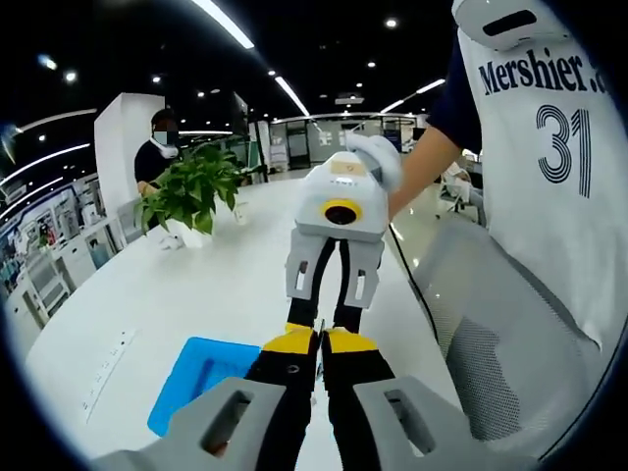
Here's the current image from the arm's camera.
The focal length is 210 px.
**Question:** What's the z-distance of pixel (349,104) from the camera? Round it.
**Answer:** Around 492cm.

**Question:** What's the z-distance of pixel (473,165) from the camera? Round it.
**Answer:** Around 327cm.

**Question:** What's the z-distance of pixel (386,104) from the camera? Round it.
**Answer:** Around 481cm.

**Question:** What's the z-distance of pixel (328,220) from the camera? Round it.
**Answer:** Around 16cm.

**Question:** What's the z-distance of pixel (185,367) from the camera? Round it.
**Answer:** Around 20cm.

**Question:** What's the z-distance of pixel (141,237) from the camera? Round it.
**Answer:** Around 82cm.

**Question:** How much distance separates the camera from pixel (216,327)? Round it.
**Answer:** Around 32cm.

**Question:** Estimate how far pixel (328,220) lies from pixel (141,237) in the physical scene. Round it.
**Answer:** Around 117cm.

